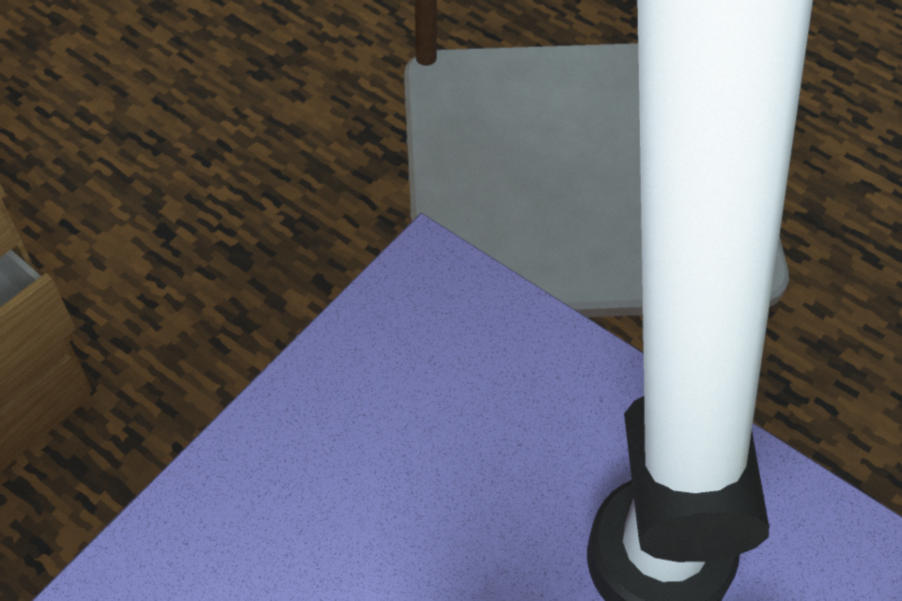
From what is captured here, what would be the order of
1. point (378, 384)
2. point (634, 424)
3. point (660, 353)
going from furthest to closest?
point (378, 384), point (634, 424), point (660, 353)

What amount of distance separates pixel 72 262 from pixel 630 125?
3.150ft

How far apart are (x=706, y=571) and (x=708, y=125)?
42.5 cm

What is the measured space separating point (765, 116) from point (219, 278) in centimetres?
164.4

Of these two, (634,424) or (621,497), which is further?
(621,497)

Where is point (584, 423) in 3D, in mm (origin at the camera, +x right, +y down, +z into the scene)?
(93, 85, 848)

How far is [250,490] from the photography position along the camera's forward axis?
2.680ft

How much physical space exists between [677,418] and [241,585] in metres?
0.339

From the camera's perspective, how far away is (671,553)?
2.232 ft

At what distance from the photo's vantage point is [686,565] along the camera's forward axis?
0.729 m

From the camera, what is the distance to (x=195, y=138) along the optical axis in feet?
7.005

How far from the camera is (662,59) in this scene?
38.7 centimetres

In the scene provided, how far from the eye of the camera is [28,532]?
1.730m

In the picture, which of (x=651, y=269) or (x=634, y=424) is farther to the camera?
(x=634, y=424)

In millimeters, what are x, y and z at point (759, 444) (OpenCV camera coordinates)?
(212, 99, 841)

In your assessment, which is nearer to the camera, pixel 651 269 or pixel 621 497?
pixel 651 269

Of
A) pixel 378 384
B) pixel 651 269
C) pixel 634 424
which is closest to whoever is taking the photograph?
pixel 651 269

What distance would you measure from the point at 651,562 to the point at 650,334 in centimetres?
24.3

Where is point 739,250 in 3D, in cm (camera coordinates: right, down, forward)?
(10.8, -1.9, 45.9)

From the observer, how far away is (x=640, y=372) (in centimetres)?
87.1

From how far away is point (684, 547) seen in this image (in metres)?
0.674

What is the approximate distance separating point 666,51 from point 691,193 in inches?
2.63

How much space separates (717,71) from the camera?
37.9cm
